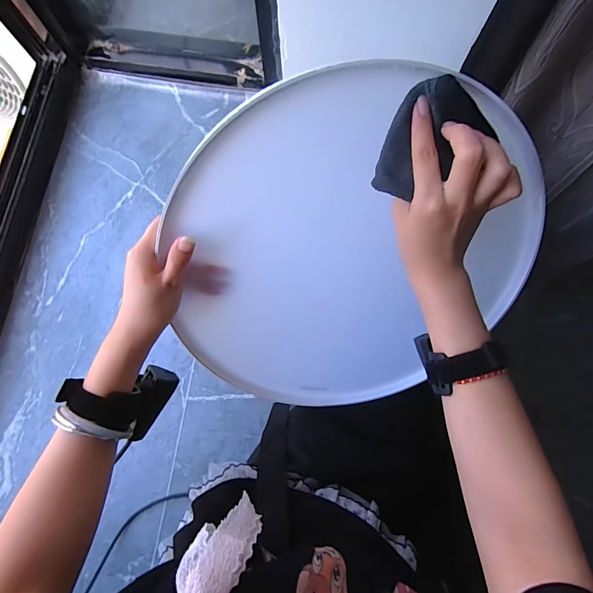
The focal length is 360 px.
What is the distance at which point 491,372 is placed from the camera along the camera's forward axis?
0.278m

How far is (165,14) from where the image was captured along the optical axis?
0.684 m

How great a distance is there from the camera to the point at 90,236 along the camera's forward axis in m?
0.613

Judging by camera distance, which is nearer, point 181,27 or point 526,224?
point 526,224

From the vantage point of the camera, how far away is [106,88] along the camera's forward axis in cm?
65.9

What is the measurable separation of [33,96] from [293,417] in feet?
2.322

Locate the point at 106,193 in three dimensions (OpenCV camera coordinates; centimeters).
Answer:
(-33.6, -18.3, 62.8)

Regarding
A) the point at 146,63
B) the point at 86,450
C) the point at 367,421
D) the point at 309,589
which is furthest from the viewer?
the point at 146,63

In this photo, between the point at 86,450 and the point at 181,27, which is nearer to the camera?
the point at 86,450

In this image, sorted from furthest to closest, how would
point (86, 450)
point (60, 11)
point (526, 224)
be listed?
point (60, 11) → point (526, 224) → point (86, 450)

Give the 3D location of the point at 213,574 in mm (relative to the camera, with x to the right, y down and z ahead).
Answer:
(-52, 172, 220)

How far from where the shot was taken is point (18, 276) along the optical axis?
59.2 cm

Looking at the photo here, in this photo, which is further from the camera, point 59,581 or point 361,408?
point 361,408

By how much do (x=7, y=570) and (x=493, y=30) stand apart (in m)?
0.879

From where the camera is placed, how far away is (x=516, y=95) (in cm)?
61.9

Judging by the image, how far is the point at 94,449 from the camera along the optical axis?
0.300 m

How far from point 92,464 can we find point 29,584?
8.2 cm

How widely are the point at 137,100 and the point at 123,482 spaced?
656mm

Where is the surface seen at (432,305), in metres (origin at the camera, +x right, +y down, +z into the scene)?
(0.117, 0.008, 0.306)

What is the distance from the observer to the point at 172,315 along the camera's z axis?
0.326 meters

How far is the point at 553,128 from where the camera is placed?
0.749 meters

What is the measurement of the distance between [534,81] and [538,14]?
9.1cm

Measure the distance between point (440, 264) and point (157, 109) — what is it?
60.8 cm
